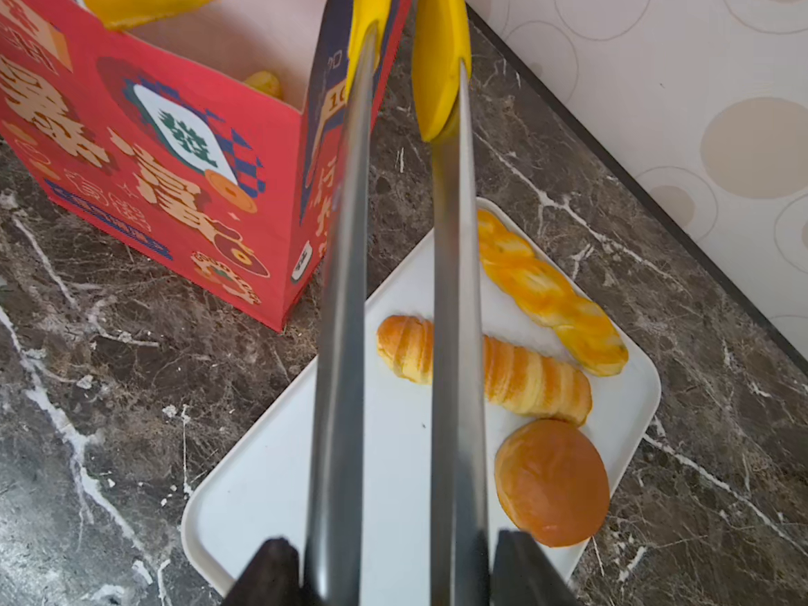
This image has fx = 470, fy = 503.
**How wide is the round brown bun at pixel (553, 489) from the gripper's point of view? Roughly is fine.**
0.09 m

